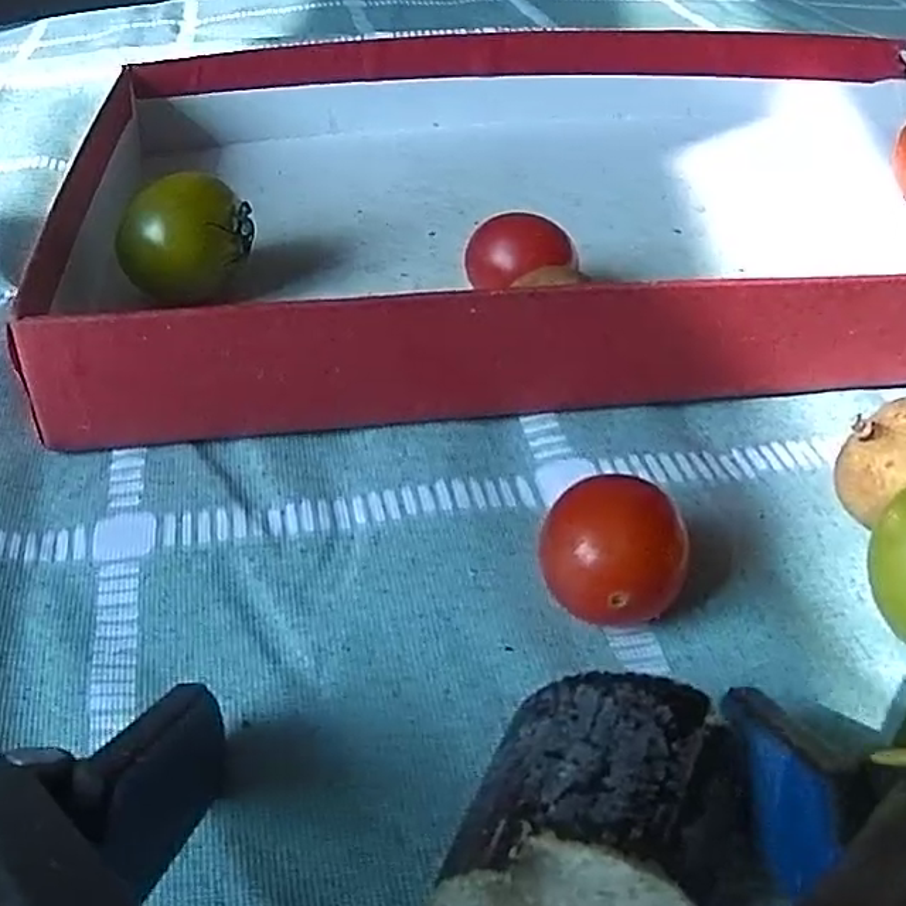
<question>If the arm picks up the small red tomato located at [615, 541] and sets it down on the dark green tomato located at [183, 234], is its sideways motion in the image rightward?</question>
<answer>No</answer>
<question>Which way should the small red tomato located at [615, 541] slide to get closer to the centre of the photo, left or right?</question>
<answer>Left</answer>
